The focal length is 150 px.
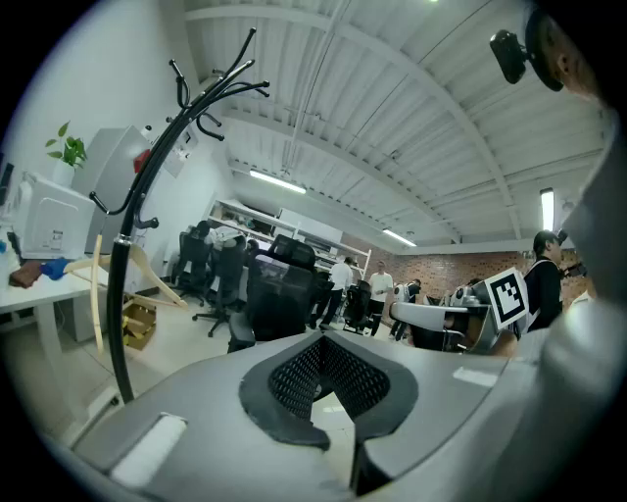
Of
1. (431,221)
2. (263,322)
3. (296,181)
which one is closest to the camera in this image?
(263,322)

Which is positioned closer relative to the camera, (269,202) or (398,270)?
(269,202)

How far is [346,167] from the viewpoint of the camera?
228.3 centimetres

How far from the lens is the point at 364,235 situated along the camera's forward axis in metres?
4.249

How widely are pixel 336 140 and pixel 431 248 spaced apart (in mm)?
3713

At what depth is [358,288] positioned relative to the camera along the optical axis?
236.3 centimetres

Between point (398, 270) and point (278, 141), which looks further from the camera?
point (398, 270)

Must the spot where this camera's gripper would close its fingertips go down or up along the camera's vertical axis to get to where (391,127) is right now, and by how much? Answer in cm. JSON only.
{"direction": "up", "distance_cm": 152.1}

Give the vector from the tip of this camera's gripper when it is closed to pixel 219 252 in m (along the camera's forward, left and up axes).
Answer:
(1.345, 1.065, 0.053)

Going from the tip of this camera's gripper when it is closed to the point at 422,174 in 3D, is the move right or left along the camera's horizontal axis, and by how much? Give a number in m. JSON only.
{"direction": "right", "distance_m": 1.589}

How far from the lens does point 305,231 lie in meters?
3.200

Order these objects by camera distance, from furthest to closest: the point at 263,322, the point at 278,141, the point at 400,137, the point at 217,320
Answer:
the point at 278,141, the point at 217,320, the point at 400,137, the point at 263,322

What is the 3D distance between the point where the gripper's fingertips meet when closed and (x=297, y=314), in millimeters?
934

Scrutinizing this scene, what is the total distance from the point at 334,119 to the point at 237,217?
9.818 ft

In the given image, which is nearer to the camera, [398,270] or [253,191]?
[253,191]

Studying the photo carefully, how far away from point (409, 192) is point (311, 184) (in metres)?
2.047

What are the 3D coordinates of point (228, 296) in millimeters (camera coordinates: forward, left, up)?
(1394, 924, -468)

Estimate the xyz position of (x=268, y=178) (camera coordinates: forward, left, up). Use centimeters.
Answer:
(252.9, 88.5, 138.0)

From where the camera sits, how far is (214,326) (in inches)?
52.87

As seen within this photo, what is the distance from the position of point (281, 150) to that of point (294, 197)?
1.442 meters

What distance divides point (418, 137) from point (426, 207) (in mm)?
1527

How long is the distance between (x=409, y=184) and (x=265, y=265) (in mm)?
2567

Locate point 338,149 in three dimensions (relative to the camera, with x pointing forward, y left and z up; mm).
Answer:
(1904, -328, 1518)

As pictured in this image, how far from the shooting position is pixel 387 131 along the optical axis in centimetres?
139.0

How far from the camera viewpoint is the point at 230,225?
2.821 m

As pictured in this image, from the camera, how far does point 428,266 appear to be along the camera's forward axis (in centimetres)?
347.9

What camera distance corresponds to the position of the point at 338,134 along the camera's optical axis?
1.685 m
